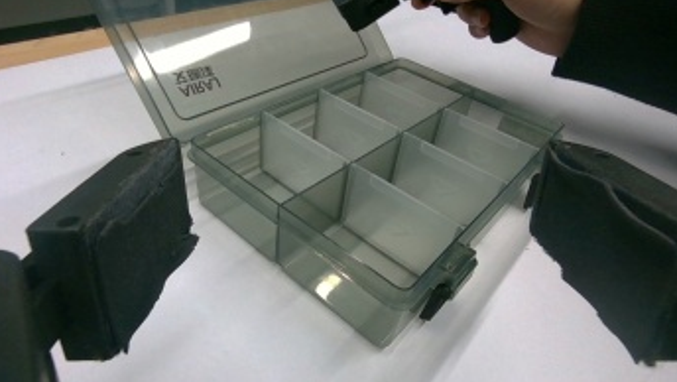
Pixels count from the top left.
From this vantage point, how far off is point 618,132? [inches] Approx. 15.0 inches
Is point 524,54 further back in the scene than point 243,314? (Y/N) Y
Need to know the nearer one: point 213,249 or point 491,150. Point 213,249
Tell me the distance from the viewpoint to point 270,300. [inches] Approx. 7.6 inches
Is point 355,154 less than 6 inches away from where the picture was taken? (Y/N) N
